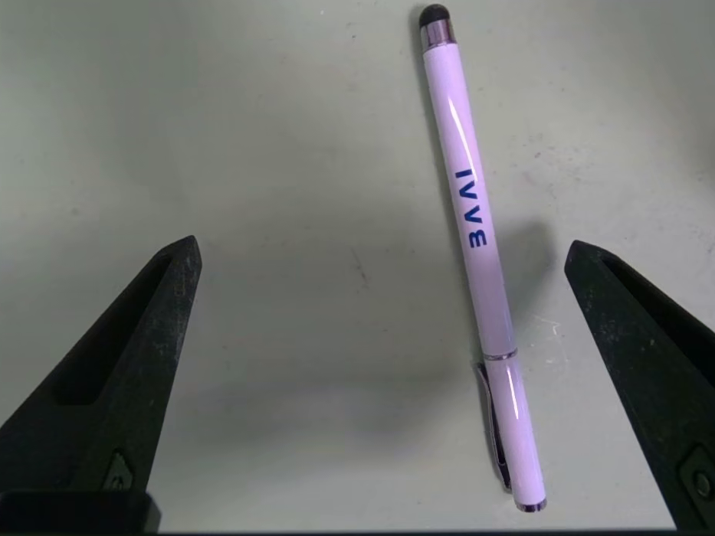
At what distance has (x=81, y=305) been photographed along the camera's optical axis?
0.135m

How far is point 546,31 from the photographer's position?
0.422ft

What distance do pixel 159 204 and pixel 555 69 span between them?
0.365 ft

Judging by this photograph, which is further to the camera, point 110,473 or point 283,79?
point 283,79

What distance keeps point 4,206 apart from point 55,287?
2.6 cm

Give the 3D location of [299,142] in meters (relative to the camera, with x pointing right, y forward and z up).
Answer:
(-0.016, 0.131, 0.033)

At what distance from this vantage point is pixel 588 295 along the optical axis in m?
0.112

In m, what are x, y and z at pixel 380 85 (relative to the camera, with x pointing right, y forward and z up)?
(0.006, 0.129, 0.048)

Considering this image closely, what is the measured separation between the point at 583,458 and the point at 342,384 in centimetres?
7.3

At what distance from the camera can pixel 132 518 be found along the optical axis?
55mm

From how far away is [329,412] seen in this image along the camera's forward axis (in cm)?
14.1

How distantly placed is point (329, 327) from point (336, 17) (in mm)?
82

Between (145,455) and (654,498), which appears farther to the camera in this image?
(654,498)

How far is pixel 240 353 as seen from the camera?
0.138 m

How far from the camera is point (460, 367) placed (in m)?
0.140

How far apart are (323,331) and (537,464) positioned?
70 mm

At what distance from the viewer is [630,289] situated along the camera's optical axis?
10.0cm

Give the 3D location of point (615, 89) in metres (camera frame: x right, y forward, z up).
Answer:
(0.068, 0.131, 0.047)

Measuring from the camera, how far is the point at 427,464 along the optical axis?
0.470 feet

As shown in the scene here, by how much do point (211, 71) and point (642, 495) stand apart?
0.171 m

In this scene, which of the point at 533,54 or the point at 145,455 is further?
the point at 533,54
